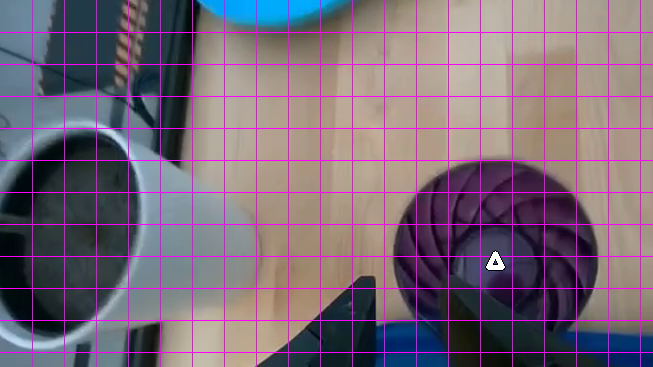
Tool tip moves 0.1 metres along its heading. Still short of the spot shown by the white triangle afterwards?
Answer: No.
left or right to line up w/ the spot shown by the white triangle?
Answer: Right.
